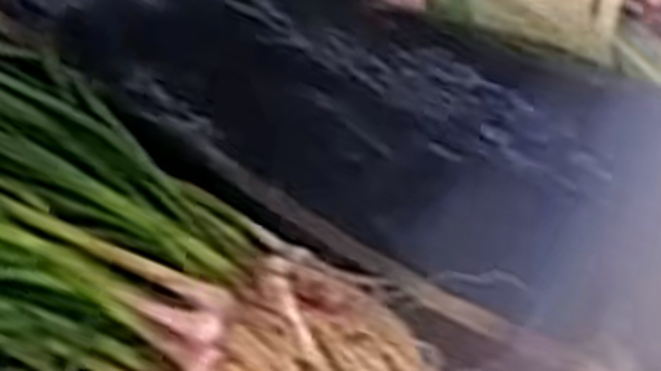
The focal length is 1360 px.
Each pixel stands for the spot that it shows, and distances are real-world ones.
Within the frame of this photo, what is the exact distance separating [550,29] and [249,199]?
0.650 feet

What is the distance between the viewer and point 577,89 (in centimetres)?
70.1

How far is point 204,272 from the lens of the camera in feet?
2.144

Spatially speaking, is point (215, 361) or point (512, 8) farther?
point (512, 8)

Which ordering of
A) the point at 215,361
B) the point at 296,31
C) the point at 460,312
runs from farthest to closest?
the point at 296,31, the point at 460,312, the point at 215,361

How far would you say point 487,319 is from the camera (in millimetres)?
641

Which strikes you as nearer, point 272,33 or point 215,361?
point 215,361

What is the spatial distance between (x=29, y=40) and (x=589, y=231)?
372mm

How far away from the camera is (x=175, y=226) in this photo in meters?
0.678

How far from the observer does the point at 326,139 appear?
0.732m

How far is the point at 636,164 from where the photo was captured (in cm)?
66.9

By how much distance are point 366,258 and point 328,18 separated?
0.145 m

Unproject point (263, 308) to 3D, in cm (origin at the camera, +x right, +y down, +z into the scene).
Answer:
(-3.0, 5.6, 61.3)

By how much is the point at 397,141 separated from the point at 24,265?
20.7cm

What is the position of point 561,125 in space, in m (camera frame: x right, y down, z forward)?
(0.118, -0.031, 0.695)

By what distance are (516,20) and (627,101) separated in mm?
106

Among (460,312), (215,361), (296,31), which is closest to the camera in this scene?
(215,361)

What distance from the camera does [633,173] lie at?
0.667 m

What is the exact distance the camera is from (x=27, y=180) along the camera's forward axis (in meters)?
0.685

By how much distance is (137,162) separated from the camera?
722 millimetres

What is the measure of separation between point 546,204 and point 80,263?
0.231m

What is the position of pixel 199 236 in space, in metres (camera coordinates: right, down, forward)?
(-0.065, 0.025, 0.674)

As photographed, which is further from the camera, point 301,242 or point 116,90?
point 116,90
